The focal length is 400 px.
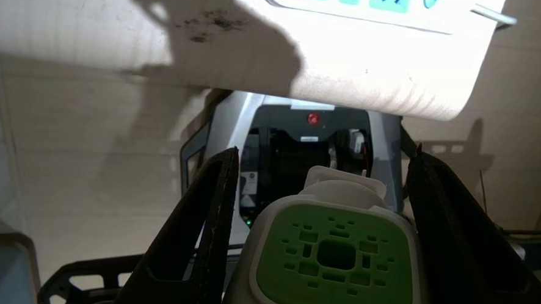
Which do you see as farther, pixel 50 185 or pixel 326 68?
pixel 50 185

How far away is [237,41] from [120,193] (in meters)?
0.941

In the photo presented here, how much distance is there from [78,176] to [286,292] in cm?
118.5

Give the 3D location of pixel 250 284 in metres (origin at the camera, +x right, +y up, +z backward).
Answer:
(-0.004, -0.027, -0.080)

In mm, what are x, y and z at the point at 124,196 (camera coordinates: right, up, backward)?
(-423, -132, -1163)

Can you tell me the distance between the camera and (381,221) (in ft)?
0.312

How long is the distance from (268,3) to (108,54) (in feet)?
0.451

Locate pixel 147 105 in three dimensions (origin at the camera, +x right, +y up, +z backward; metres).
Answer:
(-0.330, 0.123, -1.091)

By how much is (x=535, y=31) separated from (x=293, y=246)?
1.449 metres

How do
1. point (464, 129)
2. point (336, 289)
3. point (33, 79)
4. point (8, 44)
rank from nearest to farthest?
1. point (336, 289)
2. point (8, 44)
3. point (33, 79)
4. point (464, 129)

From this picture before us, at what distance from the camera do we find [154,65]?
33.9 centimetres

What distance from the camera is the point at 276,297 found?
78 millimetres

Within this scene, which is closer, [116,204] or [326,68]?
[326,68]

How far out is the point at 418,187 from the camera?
110 mm

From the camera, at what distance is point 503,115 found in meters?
1.275

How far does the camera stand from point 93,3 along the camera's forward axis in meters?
0.315

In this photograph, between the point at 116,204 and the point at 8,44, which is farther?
the point at 116,204

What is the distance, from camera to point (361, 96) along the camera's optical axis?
0.378 meters

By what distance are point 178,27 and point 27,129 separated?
947mm

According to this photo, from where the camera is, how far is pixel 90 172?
3.711 feet

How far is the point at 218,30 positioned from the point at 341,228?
27.4cm

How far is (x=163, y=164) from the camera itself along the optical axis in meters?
1.140

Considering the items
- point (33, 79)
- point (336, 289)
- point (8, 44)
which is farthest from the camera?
point (33, 79)
